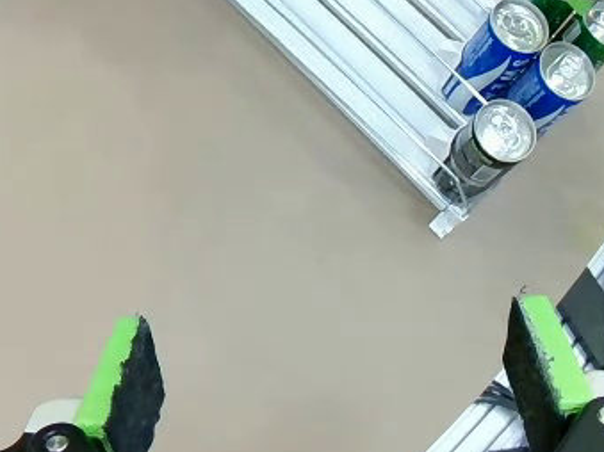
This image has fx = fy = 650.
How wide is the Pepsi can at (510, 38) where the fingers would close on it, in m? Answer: Best guess: 0.050 m.
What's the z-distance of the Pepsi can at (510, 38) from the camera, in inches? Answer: Depth: 19.3 in.
